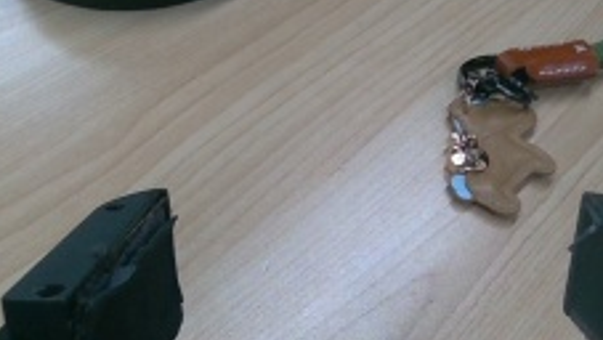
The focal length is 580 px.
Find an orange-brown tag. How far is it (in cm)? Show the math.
Pixel: (559, 65)
Edges: (500, 71), (595, 59)
Size in pixels = sqrt((595 - 500)^2 + (71 - 59)^2) = 96 px
True size ≈ 4.2 cm
Depth = focal length * true size / size in pixels = 580 * 4.2 / 96 = 25.4 cm
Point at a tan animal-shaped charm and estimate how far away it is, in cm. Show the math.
Pixel: (495, 160)
Edges: (450, 155), (554, 159)
Size in pixels = sqrt((554 - 450)^2 + (159 - 155)^2) = 104 px
True size ≈ 4.0 cm
Depth = focal length * true size / size in pixels = 580 * 4.0 / 104 = 22.3 cm
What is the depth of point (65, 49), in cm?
24.7
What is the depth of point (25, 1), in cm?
26.2
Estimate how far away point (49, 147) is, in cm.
21.9
